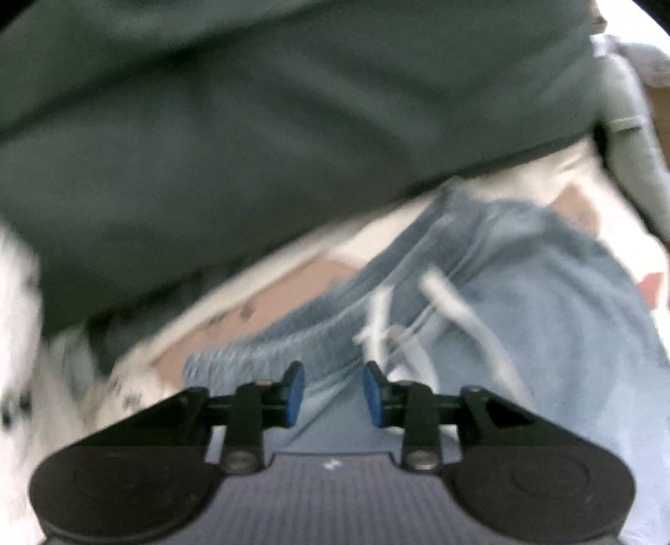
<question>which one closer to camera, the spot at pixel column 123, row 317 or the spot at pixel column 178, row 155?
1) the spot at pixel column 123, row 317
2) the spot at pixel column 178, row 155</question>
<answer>2</answer>
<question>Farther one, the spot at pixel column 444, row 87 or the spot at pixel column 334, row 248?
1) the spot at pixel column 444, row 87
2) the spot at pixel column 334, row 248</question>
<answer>2</answer>
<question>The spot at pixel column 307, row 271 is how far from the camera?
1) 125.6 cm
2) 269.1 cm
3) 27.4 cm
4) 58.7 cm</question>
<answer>3</answer>
